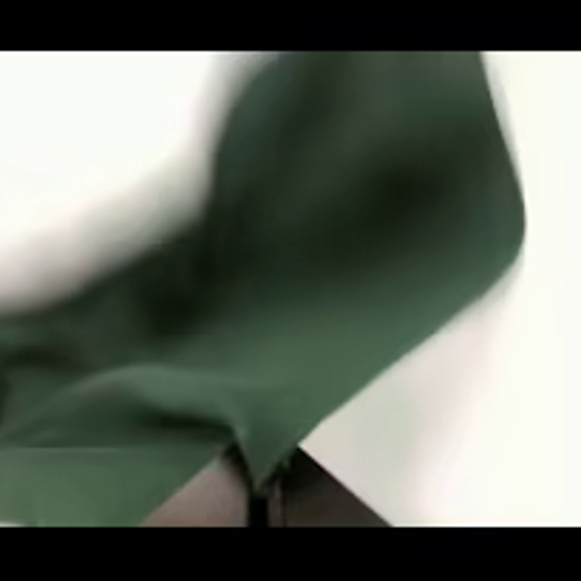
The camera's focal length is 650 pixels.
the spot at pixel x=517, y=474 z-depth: 36.0 cm
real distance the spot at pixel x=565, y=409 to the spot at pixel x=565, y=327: 4.3 cm
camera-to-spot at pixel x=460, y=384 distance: 37.5 cm
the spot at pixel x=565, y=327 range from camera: 34.6 cm
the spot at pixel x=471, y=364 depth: 37.1 cm
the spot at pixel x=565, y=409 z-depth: 34.7 cm
